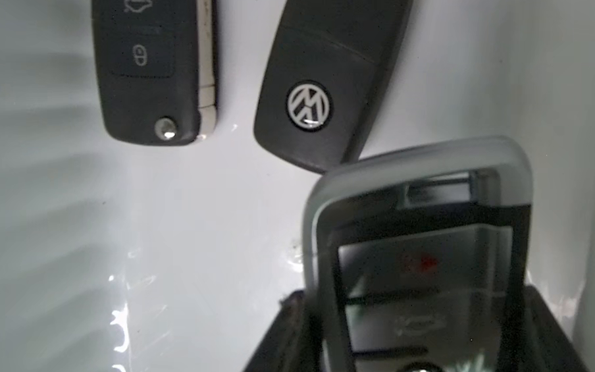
Q1. Estimate the real-world distance between point (x=517, y=282) and the silver-framed car key at (x=421, y=245).
A1. 0.017 metres

Q2. Depth check: which is nearer the camera, the silver-framed car key at (x=421, y=245) or point (x=202, y=201)?
A2. The silver-framed car key at (x=421, y=245)

Q3. Which is closest to the camera between point (x=517, y=282) and point (x=90, y=101)?
A3. Point (x=517, y=282)

Q4. Please report the distance between the lens and point (x=114, y=103).
A4. 0.149 metres

Q5. Point (x=58, y=251) is how far from point (x=90, y=101)?
A5. 0.050 metres

Q6. Give the depth of point (x=95, y=215) relative to the camera.
A6. 0.180 metres

